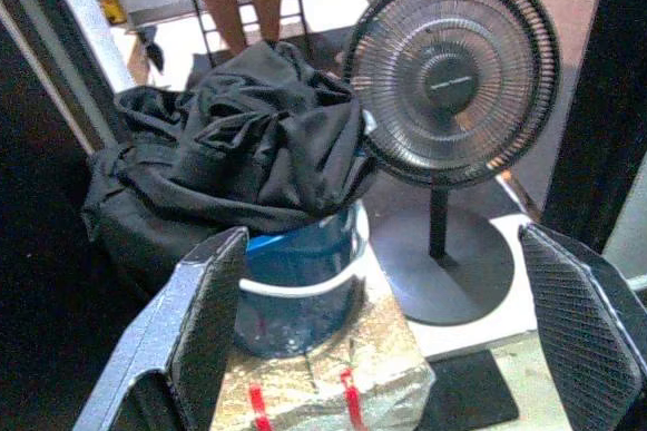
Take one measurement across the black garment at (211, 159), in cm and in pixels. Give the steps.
Physical size ≈ 32.5 cm
Edge pixels: (83, 216), (353, 97)
Apparent size = √((353 - 83)² + (216 - 97)²) = 295 px
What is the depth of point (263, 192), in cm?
42.9
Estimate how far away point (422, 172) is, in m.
0.716
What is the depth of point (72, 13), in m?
1.123
